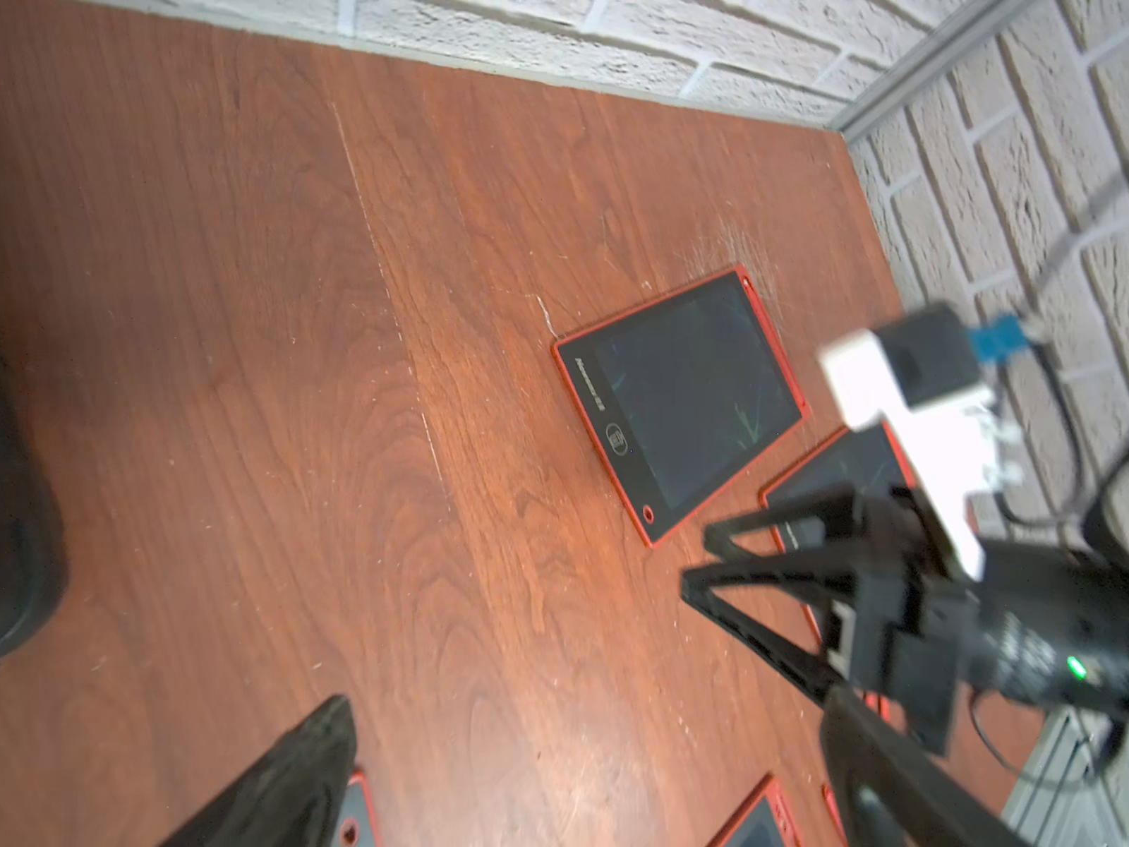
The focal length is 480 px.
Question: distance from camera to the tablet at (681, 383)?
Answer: approximately 14.0 in

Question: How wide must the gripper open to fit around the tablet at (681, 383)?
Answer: approximately 5.5 in

